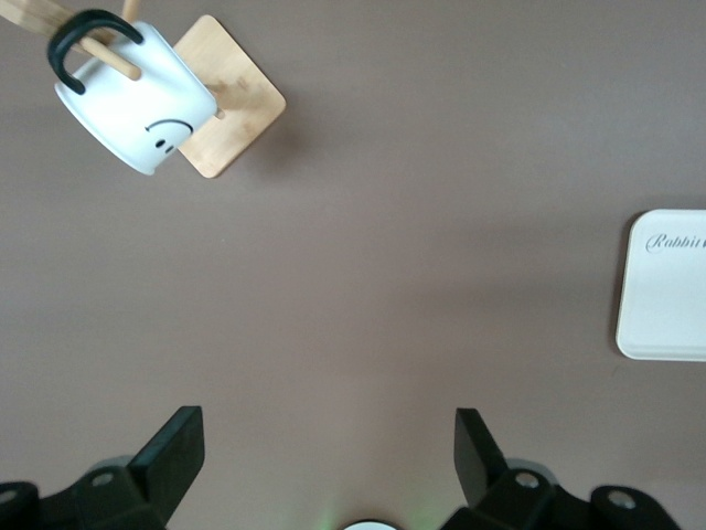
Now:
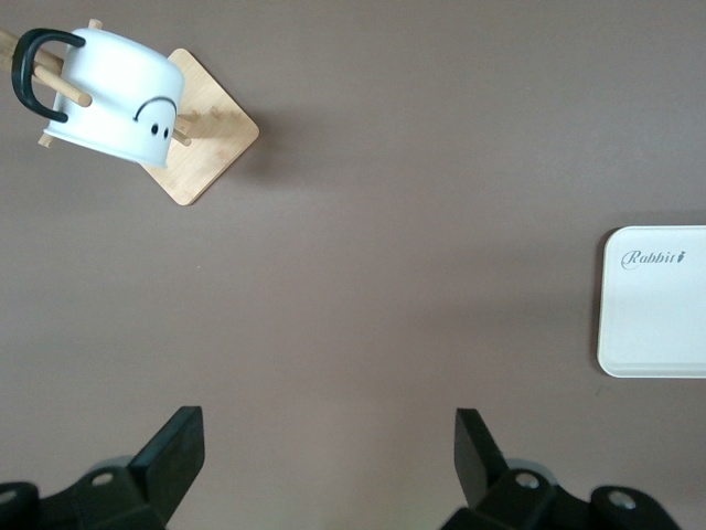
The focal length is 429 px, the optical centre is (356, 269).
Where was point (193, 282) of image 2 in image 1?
[217, 254]
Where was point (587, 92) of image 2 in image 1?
[623, 70]
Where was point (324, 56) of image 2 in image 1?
[354, 27]
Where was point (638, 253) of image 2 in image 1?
[663, 237]
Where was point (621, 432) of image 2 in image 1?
[634, 412]
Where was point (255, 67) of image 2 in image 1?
[283, 37]
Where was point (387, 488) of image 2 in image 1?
[403, 459]
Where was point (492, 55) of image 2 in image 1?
[527, 30]
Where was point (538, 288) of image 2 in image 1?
[561, 270]
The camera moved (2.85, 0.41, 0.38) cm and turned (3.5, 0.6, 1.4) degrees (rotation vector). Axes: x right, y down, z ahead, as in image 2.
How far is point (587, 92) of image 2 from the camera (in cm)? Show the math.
In image 1: (623, 70)
Lens distortion: small
Without the rotation = (623, 70) rotated by (-3.5, -0.6, -1.4) degrees = (606, 96)
Disparity in x = 606 - 587 = 19 px
Pixels from centre = 606 - 356 = 250 px
Depth = (focal length * move right - pixels from centre * move ahead) / disparity = (429 * 2.85 - 250 * 0.38) / 19 = (1222.65 - 95) / 19 = 1127.65 / 19 = 59.4 cm
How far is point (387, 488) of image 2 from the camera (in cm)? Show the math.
In image 1: (403, 459)
Lens distortion: small
Without the rotation = (403, 459) rotated by (-3.5, -0.6, -1.4) degrees = (405, 490)
Disparity in x = 405 - 387 = 18 px
Pixels from centre = 405 - 356 = 49 px
Depth = (focal length * move right - pixels from centre * move ahead) / disparity = (429 * 2.85 - 49 * 0.38) / 18 = (1222.65 - 18.62) / 18 = 1204.03 / 18 = 66.9 cm
